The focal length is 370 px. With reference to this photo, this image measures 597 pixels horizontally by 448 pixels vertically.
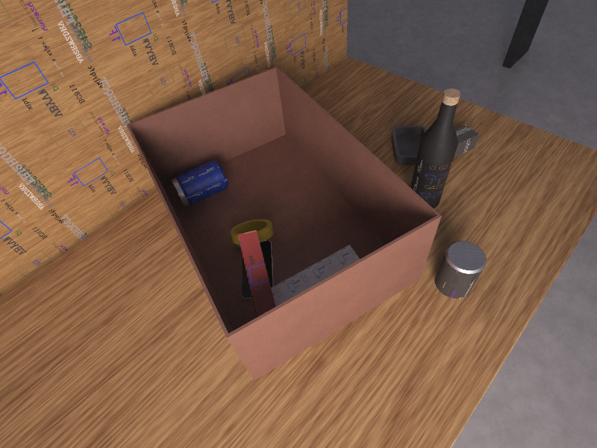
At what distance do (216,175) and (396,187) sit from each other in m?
0.47

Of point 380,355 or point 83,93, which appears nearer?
point 380,355

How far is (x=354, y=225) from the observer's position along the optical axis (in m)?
0.91

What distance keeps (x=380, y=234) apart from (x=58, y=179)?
748 millimetres

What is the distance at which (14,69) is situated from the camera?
693mm

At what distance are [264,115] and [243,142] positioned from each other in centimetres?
9.9

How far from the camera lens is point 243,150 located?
1098 mm

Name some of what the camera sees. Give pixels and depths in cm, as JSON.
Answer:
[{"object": "jar", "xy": [200, 183], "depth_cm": 94.5}, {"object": "box", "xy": [256, 272], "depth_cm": 68.2}, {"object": "bottle", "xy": [436, 151], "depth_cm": 77.6}, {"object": "can", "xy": [460, 269], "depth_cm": 69.4}]

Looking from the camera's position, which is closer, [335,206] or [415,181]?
[415,181]

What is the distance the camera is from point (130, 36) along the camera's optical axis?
81.2 centimetres

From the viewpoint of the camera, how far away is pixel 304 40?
47.33 inches

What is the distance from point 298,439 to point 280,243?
41.3cm

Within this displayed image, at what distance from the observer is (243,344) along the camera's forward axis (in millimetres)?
580

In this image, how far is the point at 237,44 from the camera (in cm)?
102.4

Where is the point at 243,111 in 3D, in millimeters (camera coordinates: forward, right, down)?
(1008, -148, -302)

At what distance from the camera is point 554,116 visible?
2204mm

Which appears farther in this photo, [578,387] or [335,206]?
[578,387]

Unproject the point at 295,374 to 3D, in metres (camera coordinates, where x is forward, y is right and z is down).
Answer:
(0.711, -0.006, 0.285)
